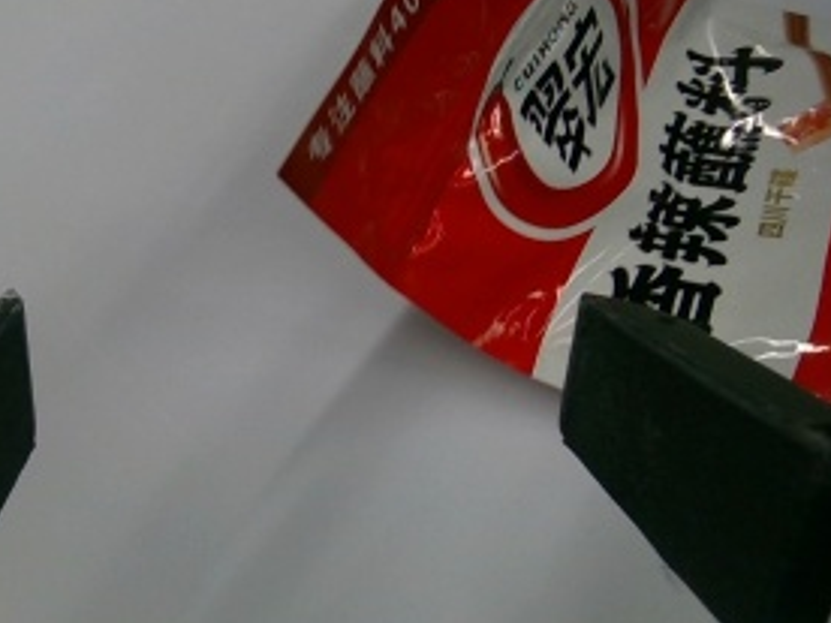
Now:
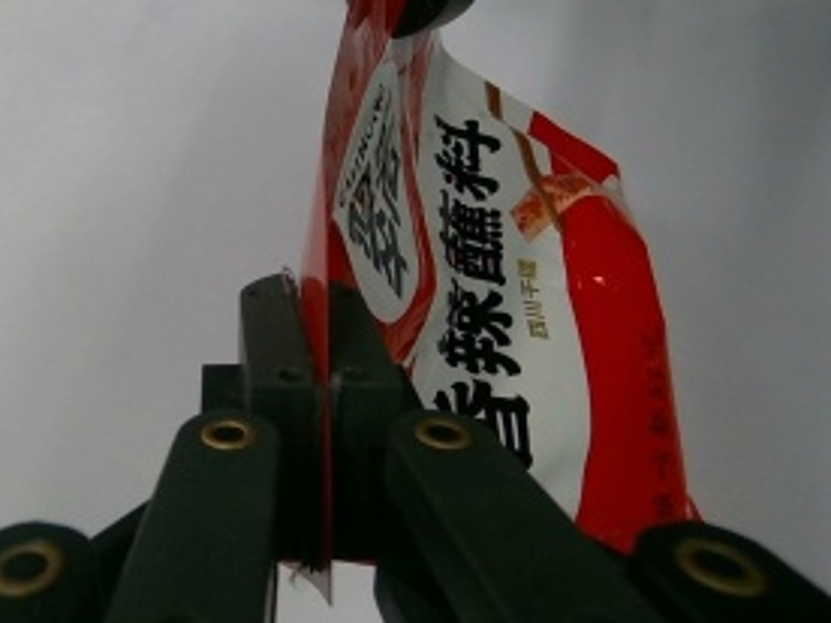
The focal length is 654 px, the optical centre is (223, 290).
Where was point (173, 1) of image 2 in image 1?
out of view
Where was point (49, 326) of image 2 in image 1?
[239, 103]
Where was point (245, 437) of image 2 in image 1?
on the gripper
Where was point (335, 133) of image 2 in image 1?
moved
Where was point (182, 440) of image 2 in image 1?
on the gripper
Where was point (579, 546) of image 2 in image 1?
on the gripper
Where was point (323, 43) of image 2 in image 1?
out of view
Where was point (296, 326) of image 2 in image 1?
on the gripper
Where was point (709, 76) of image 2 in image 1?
out of view
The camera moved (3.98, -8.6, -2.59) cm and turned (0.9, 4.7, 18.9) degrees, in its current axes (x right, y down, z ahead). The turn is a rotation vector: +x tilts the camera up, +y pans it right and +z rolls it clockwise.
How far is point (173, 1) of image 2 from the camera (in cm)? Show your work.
Same point in image 1: out of view, so can't triangulate
Depth by eye ≈ 39.5 cm
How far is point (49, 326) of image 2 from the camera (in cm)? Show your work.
Same point in image 1: (239, 103)
Lens distortion: small
With the camera's turn undone = (239, 103) rotated by (-0.9, -4.7, -18.9) degrees = (126, 127)
Parallax in y = 127 − 326 = -199 px
Pixels from centre = 127 − 290 = -163 px
Depth = (focal length × move down − pixels from centre × move ahead) ÷ parallax = (654 × (-8.6) − (-163) × (-2.59)) ÷ (-199) = (-5624.4 − 422.17) ÷ (-199) = -6046.57 ÷ (-199) = 30.4 cm
